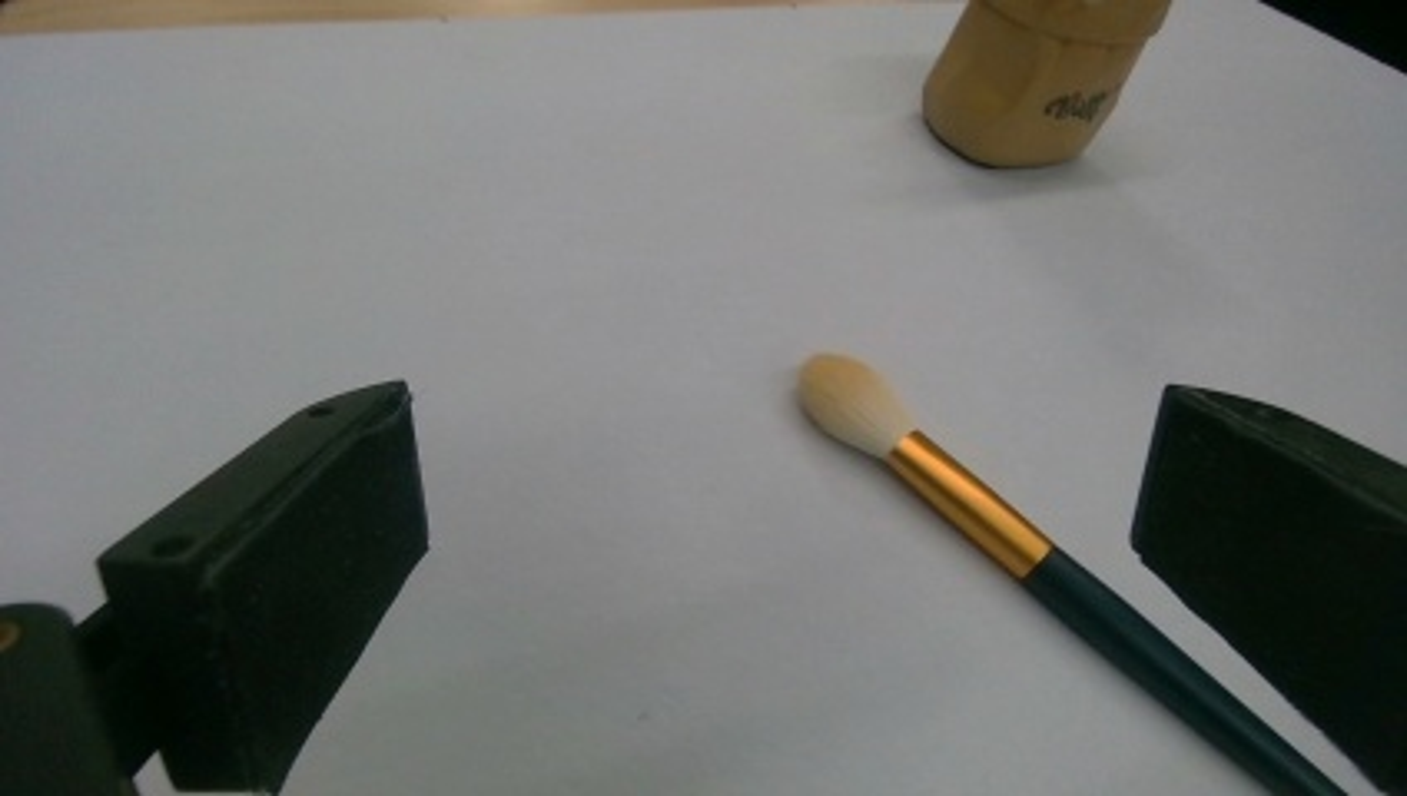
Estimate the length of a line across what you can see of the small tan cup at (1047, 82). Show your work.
Physical span ≈ 8.1 cm
Opposite edges: (927, 82), (1123, 82)
Span in the image = 1123 - 927 = 196 px
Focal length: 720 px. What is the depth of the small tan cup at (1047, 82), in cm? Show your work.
Distance = focal length · physical span / span in the image = 720 · 8.1 / 196 = 29.8 cm
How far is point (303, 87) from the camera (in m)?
0.302
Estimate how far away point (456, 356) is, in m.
0.217
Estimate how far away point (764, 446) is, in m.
0.209
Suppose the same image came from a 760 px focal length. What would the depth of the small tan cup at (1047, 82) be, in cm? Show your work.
Distance = focal length · physical span / span in the image = 760 · 8.1 / 196 = 31.4 cm
